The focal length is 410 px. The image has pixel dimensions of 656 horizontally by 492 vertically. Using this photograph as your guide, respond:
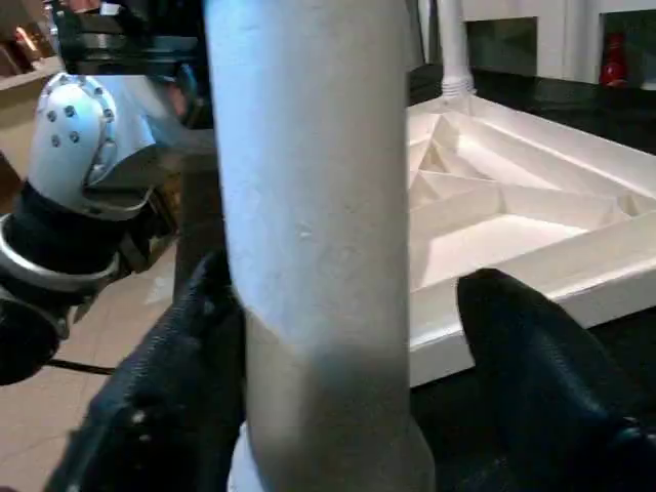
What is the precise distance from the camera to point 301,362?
79 mm

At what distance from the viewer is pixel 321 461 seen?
0.084 meters

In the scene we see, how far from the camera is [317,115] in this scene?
2.80 inches

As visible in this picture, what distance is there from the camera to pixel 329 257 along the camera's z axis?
7.5cm

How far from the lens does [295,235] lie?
0.246 ft

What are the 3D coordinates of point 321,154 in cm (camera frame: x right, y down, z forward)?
(-0.1, -1.7, 7.2)

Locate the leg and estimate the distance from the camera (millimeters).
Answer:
(318, 205), 74 millimeters

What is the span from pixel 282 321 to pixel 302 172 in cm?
2.9

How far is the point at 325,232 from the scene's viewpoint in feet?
0.245

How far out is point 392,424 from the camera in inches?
3.40

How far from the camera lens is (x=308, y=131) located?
0.072m

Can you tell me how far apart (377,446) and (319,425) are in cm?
1.4

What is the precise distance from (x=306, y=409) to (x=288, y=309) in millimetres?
21

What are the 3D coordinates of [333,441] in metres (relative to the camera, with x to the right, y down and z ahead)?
(0.001, 0.039, 0.083)
